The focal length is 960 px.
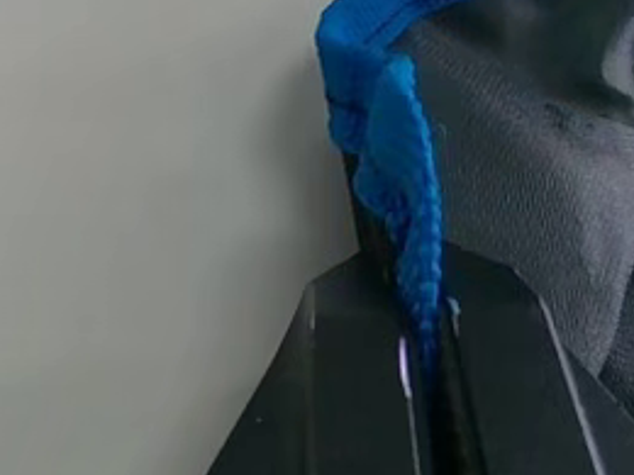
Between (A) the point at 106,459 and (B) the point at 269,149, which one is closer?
(A) the point at 106,459

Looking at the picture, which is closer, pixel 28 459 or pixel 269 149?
pixel 28 459

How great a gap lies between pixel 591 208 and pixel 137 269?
58 mm

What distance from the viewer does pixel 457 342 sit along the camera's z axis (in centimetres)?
7.4

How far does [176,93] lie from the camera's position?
0.122 metres

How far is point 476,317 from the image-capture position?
77mm

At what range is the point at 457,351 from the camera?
0.239ft

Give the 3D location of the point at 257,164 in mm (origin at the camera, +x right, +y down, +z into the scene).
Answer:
(-8, -9, 121)

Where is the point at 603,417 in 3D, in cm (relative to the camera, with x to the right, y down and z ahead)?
(2.0, 1.3, 6.9)

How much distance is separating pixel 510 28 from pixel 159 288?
2.45 inches

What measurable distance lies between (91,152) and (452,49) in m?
0.049

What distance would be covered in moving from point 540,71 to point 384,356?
0.072 m

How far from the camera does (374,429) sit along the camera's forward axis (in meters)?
0.067

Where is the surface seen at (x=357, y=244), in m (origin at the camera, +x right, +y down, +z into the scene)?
(0.005, 0.001, 0.120)

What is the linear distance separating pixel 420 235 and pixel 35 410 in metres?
0.042

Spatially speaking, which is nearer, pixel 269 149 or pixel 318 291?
pixel 318 291

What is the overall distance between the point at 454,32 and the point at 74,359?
0.216ft

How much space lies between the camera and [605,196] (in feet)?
0.417

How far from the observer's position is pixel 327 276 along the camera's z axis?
9.1 cm

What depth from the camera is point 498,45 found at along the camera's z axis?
13.1 cm

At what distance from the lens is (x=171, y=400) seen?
0.100 metres
